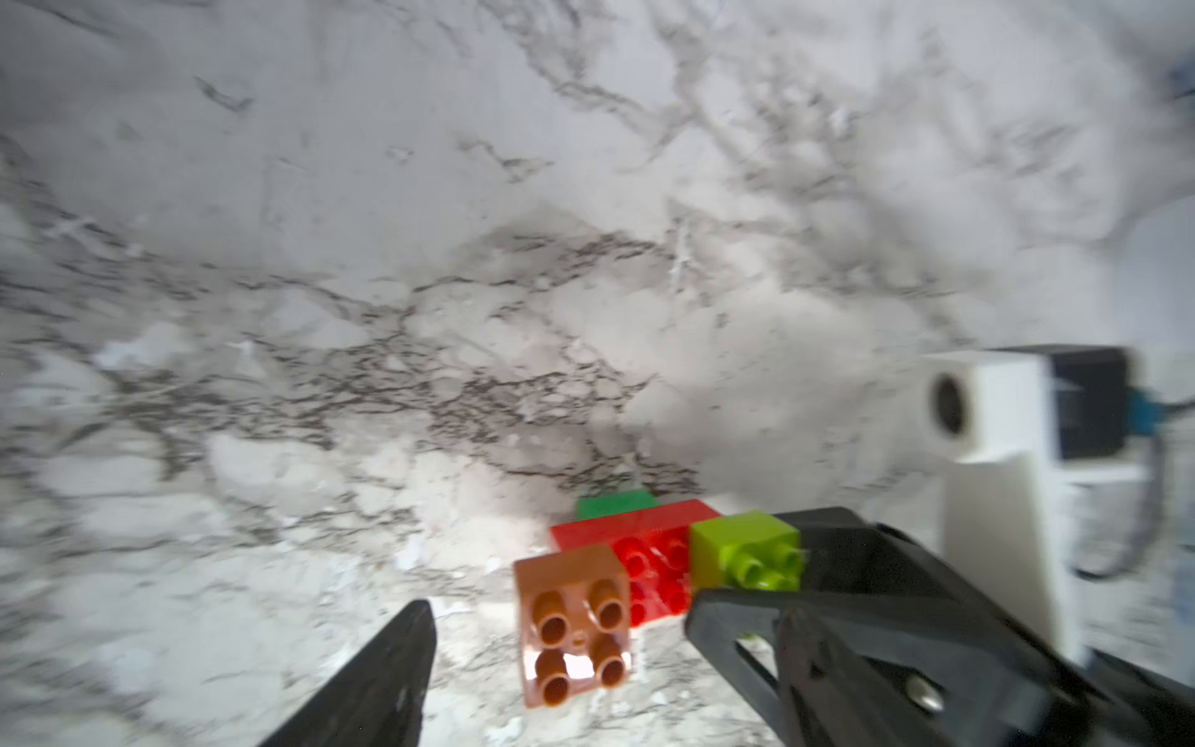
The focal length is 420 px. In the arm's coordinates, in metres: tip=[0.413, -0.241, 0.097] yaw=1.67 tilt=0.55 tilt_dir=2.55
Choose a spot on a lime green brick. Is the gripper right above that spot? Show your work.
Lime green brick: at (744, 551)
Where the gripper would land: (565, 557)
Error right in the picture ≈ 0.056 m
Error up in the picture ≈ -0.003 m
Picture right, in the arm's axes = (cos(yaw), sin(yaw)) = (cos(1.67), sin(1.67)) = (-0.099, 0.995)
Picture up, in the arm's axes = (-sin(yaw), cos(yaw)) = (-0.995, -0.099)
Move = error right · picture right + error up · picture up = 0.056 · (-0.099, 0.995) + (-0.003) · (-0.995, -0.099) = (-0.003, 0.056) m
New position = tip + move = (0.413, -0.241) + (-0.003, 0.056) = (0.410, -0.185) m
Length of the move = √((-0.003)² + 0.056²) = 0.056 m
Lined up (within 0.02 m)? 0.056 ≥ 0.02, so no
